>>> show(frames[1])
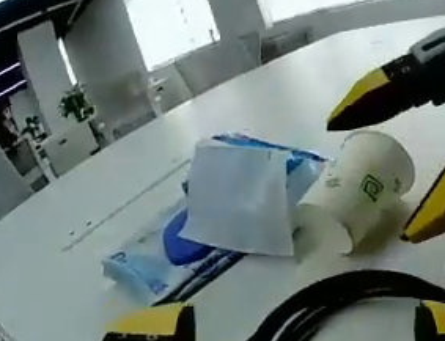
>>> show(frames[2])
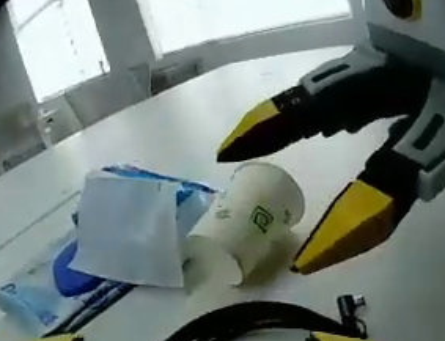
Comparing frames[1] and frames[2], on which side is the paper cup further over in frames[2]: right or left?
left
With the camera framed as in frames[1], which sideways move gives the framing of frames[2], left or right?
right
